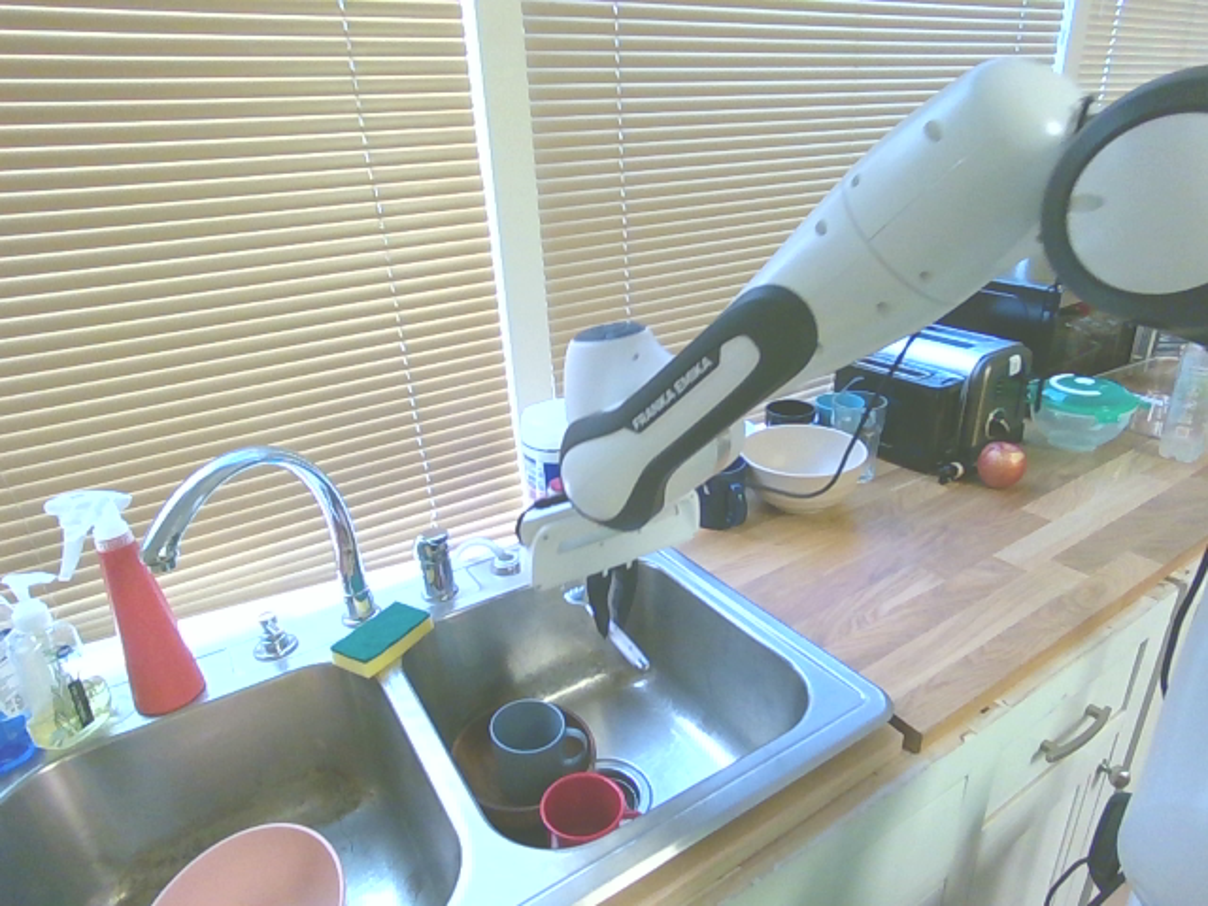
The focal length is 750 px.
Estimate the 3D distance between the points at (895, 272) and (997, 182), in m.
0.07
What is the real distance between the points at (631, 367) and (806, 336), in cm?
21.9
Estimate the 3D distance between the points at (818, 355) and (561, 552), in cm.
36.1
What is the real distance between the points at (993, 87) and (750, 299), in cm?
16.9
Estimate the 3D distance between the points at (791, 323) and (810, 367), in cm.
3.6
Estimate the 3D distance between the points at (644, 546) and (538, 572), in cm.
12.3
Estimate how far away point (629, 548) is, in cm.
78.8
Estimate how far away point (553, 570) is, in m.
0.75
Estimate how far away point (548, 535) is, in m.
0.73
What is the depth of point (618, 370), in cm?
66.6
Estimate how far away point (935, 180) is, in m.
0.41
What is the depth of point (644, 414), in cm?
54.2
